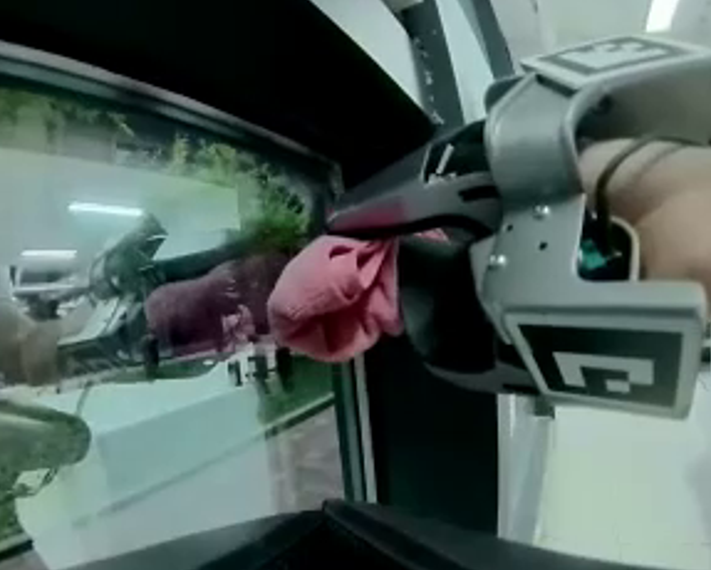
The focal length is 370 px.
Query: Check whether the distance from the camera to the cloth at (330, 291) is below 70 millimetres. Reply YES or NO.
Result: NO.
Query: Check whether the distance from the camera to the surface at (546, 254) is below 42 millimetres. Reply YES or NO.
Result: NO.
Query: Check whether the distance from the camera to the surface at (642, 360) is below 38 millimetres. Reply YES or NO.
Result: NO.
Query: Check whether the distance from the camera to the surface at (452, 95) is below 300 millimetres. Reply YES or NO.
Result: YES.
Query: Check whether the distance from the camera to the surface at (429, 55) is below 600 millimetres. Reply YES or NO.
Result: YES.
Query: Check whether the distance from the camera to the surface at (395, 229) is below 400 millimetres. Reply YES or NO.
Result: YES.
